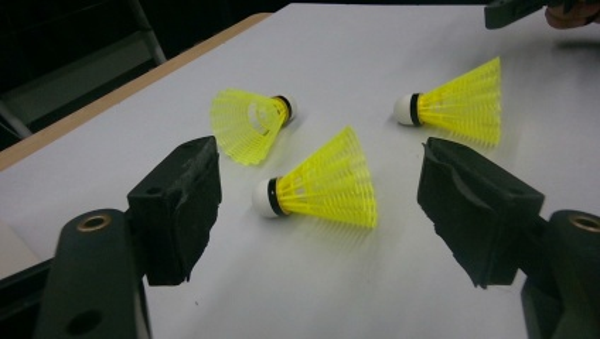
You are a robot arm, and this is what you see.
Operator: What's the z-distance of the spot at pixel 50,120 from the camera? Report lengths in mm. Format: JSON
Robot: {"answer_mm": 1421}
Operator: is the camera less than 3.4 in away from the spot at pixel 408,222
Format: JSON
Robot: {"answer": false}
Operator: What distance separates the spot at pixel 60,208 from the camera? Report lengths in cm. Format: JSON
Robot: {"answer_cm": 25.7}
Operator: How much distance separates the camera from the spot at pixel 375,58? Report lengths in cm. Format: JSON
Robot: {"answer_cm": 38.0}
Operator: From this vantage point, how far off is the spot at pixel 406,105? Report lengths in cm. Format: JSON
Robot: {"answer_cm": 25.4}
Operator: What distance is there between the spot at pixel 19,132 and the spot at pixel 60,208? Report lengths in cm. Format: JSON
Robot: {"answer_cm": 144.1}
